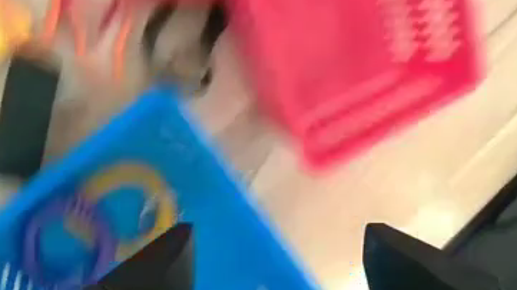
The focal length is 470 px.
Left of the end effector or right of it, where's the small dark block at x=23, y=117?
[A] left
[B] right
[A] left
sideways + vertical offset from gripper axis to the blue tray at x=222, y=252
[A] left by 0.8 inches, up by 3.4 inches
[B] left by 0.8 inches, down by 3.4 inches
[B] left by 0.8 inches, down by 3.4 inches
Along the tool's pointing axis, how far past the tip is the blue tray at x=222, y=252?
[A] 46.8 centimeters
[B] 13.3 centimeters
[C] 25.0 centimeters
[B] 13.3 centimeters
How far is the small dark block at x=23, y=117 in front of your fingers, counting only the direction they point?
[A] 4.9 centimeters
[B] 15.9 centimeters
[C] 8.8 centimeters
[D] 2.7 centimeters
[C] 8.8 centimeters
